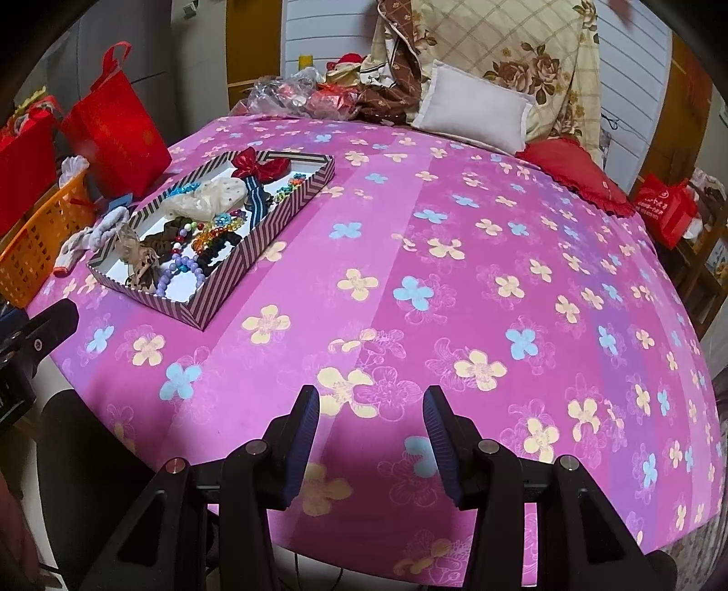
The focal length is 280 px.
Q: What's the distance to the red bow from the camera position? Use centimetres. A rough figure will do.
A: 39 cm
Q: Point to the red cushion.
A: (x=578, y=175)
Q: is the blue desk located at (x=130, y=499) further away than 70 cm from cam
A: Not in the image
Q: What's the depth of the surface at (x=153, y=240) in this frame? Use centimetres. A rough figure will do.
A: 27 cm
